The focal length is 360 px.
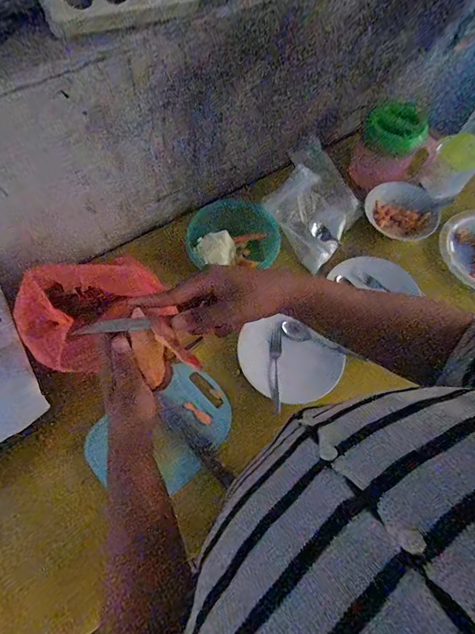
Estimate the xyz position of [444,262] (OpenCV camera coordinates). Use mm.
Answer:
(436, -116, 758)

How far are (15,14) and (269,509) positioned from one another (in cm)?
63.3

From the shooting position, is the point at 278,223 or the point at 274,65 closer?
the point at 274,65

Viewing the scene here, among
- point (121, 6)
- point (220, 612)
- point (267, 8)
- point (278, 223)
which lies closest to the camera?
point (220, 612)

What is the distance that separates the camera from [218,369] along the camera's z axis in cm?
67.4

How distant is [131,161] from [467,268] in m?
0.707

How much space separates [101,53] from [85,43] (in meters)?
0.023

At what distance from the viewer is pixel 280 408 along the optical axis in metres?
0.630

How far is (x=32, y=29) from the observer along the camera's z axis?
472mm

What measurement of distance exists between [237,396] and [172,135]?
49.4 cm

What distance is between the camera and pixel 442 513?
194mm

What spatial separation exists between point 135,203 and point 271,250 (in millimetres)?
294

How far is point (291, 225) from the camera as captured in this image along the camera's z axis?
30.55 inches

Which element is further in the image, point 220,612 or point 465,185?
point 465,185

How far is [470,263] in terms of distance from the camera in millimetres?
759

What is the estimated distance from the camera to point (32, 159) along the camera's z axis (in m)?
0.582

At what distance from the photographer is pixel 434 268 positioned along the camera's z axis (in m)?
0.767

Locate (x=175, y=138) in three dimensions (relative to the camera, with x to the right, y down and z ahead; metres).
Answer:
(-0.115, -0.333, 0.670)

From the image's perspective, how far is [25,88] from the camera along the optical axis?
52.0 cm

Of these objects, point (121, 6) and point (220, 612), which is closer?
point (220, 612)

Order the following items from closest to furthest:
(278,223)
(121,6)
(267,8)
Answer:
(121,6) < (267,8) < (278,223)

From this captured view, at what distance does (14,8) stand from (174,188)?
0.335 metres

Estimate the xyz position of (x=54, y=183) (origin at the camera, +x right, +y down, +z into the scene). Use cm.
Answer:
(-31.4, -22.8, 61.7)
